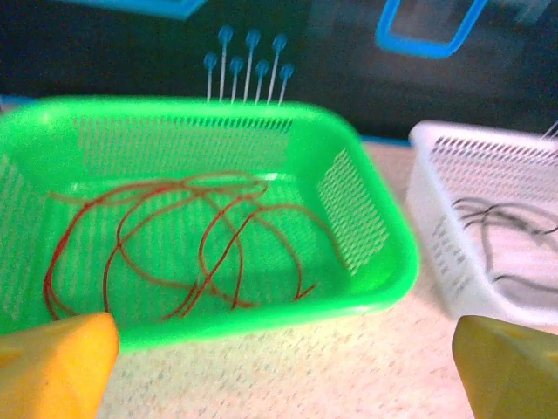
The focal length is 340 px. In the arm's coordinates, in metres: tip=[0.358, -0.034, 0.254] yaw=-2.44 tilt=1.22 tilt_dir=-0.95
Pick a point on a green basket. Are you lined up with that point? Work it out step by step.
Green basket: at (72, 146)
Going straight down, the gripper lands: below the picture
Offset right in the picture ~ -0.197 m
Offset up in the picture ~ 0.254 m
Picture right, in the arm's axes = (cos(yaw), sin(yaw)) = (cos(-2.44), sin(-2.44)) = (-0.764, -0.645)
Picture up, in the arm's axes = (-sin(yaw), cos(yaw)) = (0.645, -0.764)
Move = offset right * picture right + offset up * picture up = -0.197 * (-0.764, -0.645) + 0.254 * (0.645, -0.764) = (0.314, -0.067) m
Goal = tip + move = (0.358, -0.034) + (0.314, -0.067) = (0.672, -0.101) m
Length of the move = sqrt(0.314**2 + (-0.067)**2) = 0.321 m
Lined up (within 0.02 m)? 0.321 >= 0.02, so no
